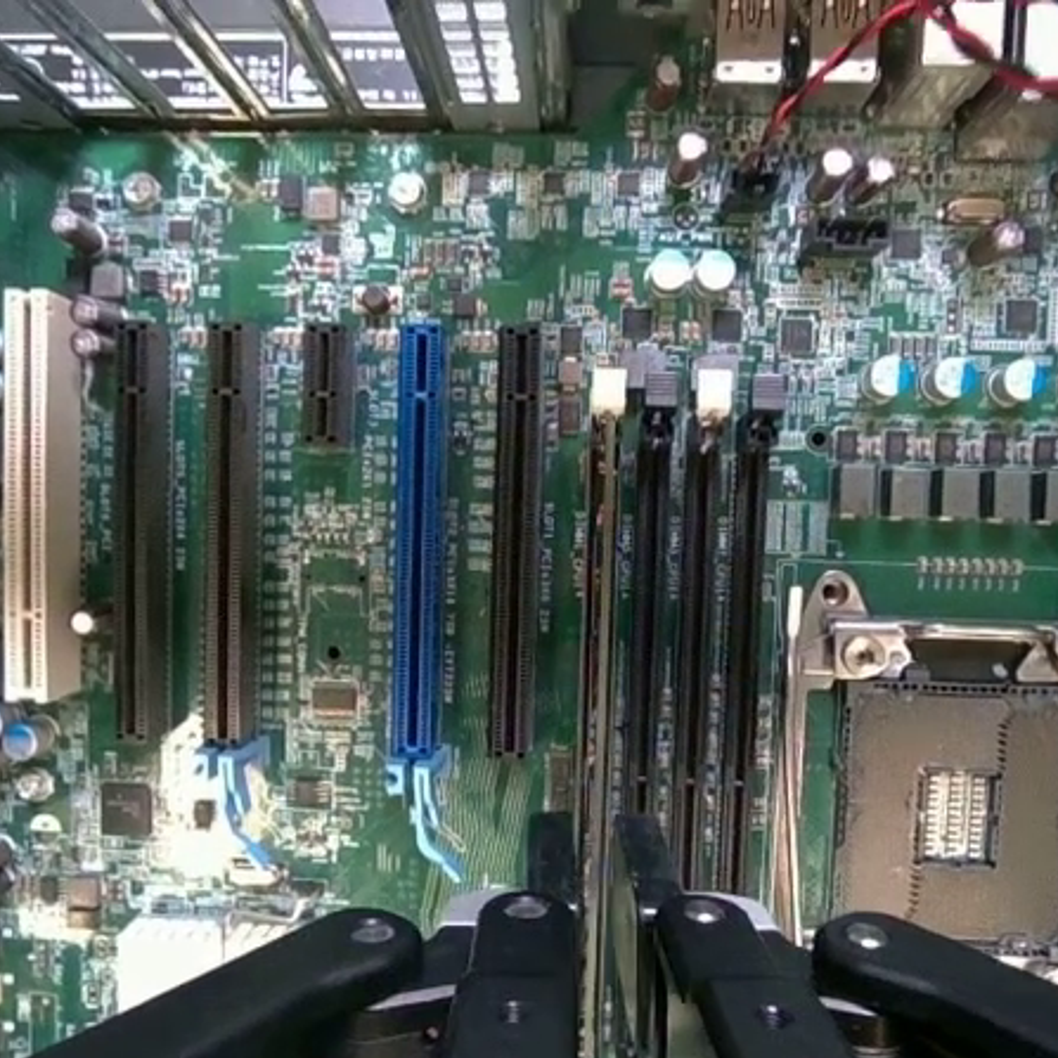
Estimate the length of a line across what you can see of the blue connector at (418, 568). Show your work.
Physical size ≈ 9.0 cm
Edge pixels: (415, 763), (424, 320)
Size in the image = √((424 - 415)² + (763 - 320)²) = 443 px
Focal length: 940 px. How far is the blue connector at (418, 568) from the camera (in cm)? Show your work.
Distance from the camera = focal length × physical size / size in the image = 940 × 9.0 / 443 = 19.1 cm
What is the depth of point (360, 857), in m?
0.206
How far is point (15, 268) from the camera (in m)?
0.201
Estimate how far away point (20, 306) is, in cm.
18.7
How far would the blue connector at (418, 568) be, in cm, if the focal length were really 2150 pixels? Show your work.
Distance from the camera = focal length × physical size / size in the image = 2150 × 9.0 / 443 = 43.7 cm
